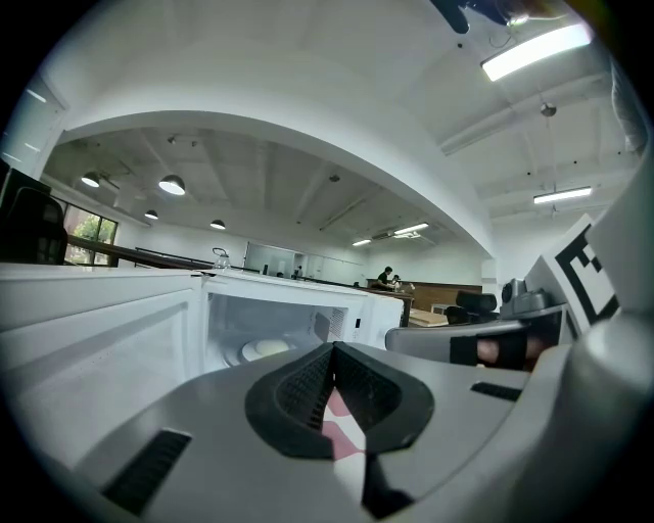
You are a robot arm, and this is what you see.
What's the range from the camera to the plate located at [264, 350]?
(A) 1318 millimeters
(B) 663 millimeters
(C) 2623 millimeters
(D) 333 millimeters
(D)

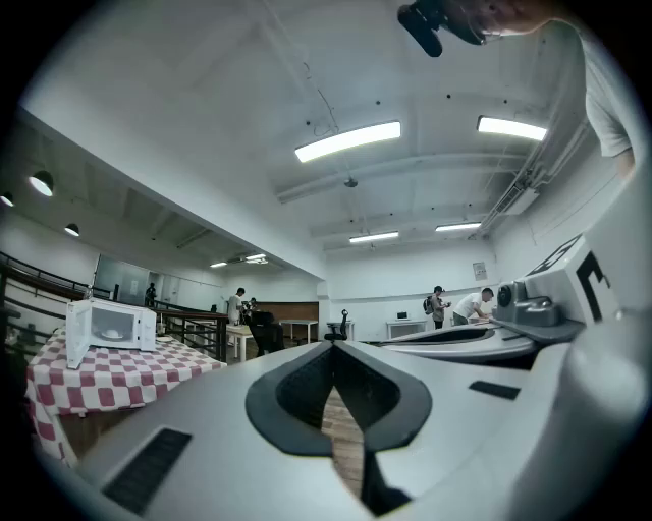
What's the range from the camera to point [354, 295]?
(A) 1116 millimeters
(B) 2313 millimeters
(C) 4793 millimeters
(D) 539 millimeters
(C)

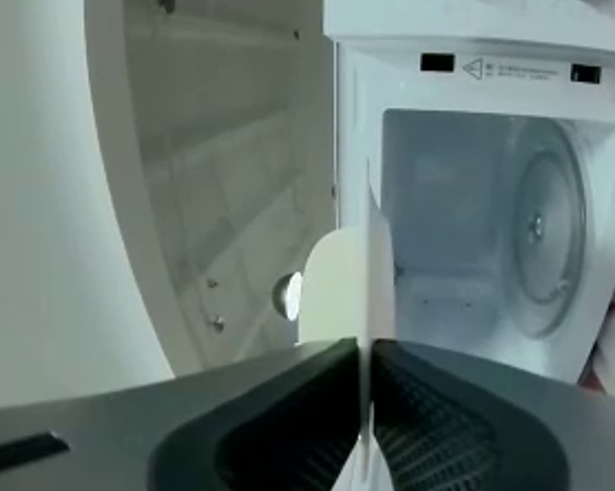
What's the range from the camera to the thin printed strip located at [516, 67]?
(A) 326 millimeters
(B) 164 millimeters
(B)

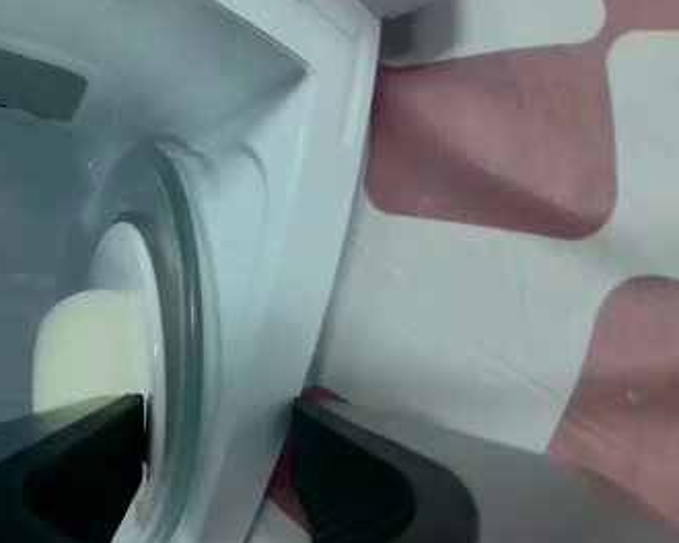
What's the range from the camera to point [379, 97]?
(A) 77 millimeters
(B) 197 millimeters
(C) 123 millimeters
(C)

